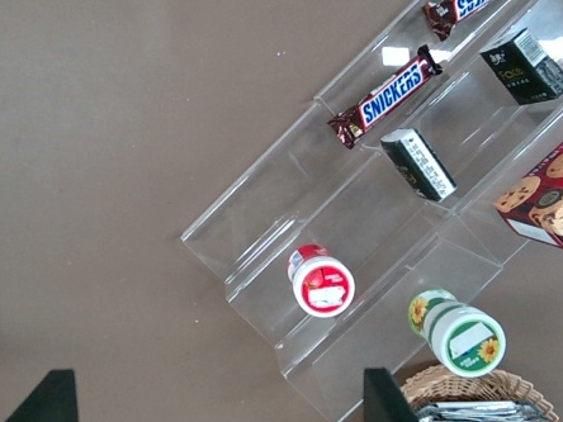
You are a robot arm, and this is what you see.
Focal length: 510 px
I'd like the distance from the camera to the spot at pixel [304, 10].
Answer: About 23.0 inches.
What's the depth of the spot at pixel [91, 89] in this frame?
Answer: About 22.6 inches.
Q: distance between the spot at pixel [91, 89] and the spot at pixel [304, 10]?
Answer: About 10.4 inches.
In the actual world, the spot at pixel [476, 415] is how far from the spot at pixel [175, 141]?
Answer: About 18.6 inches.
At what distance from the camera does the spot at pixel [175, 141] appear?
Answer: About 23.3 inches.
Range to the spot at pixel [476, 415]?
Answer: About 23.6 inches.
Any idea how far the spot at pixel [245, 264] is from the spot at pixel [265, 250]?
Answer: About 1.2 inches.
